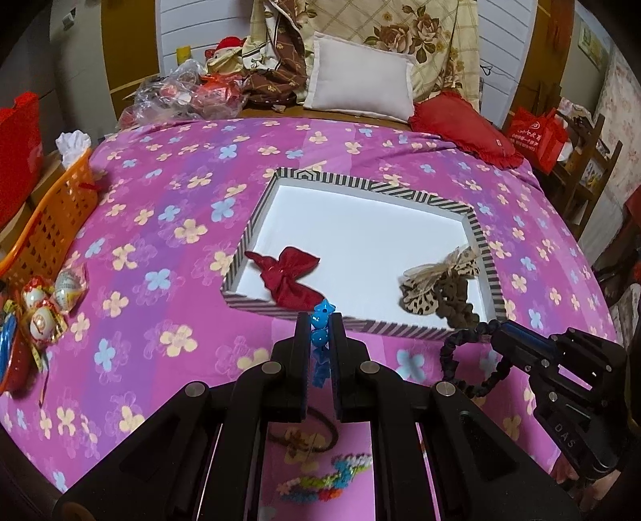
**Find the real distance, not the image one, between the spot at pixel <146, 434> and the spot at pixel <328, 453>. Report lengths in metres.**
0.191

**How far away does the spot at pixel <424, 352> sit from the point where this was shot (metres)?**
0.241

**How far into the scene is the spot at pixel <462, 363>, counting from the camera (metres)?**
0.233

**Tell me how far it is between the spot at pixel <424, 352> and the spot at pixel <462, 363>. Report lengths in metres.**
0.054

**dist the spot at pixel <119, 310> to the spot at pixel <456, 357> (metres)?**
0.413

**Report the depth value at the spot at pixel <456, 357>. Report lengths in metres.**
0.238

**Estimate how far from the lens the spot at pixel <119, 310> is. Report lengths in metres.**
0.233

**Estimate the extra distance from the camera to the spot at pixel <463, 287> compared with the spot at pixel <146, 434>. Report lengths in metres.**
0.223

